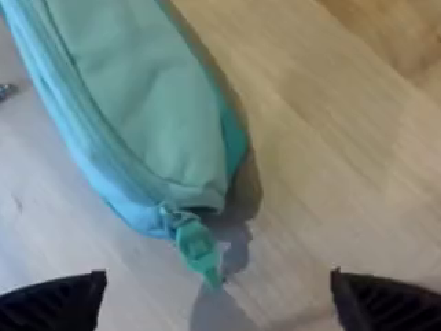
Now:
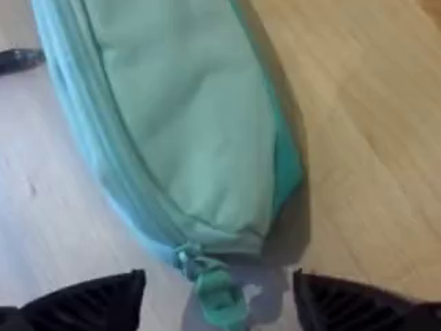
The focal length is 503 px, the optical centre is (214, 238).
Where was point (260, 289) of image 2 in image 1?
[229, 244]
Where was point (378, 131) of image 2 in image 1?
[300, 100]
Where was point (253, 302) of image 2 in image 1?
[225, 256]
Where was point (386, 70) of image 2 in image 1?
[298, 52]
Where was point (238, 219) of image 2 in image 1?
[201, 176]
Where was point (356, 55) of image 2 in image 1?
[273, 45]
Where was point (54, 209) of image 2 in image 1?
[41, 217]
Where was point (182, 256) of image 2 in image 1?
[162, 211]
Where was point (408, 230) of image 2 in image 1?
[337, 171]
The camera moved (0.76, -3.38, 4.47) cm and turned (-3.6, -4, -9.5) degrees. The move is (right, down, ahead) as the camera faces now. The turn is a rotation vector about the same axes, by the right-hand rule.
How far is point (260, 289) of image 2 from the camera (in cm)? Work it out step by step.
Match in image 1: (229, 244)
Lens distortion: small
With the camera's turn undone = (229, 244) rotated by (3.6, 4, 9.5) degrees = (266, 218)
Disparity in y = 218 - 289 = -71 px
Pixels from centre = 218 - 238 = -20 px
Depth = (focal length * move down - pixels from centre * move ahead) / disparity = (503 * (-3.38) - (-20) * 4.47) / (-71) = (-1700.14 - (-89.4)) / (-71) = -1610.74 / (-71) = 22.7 cm
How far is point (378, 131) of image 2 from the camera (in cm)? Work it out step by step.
Match in image 1: (300, 100)
Lens distortion: small
With the camera's turn undone = (300, 100) rotated by (3.6, 4, 9.5) degrees = (364, 83)
Disparity in y = 83 - 131 = -48 px
Pixels from centre = 83 - 238 = -155 px
Depth = (focal length * move down - pixels from centre * move ahead) / disparity = (503 * (-3.38) - (-155) * 4.47) / (-48) = (-1700.14 - (-692.85)) / (-48) = -1007.29 / (-48) = 21.0 cm
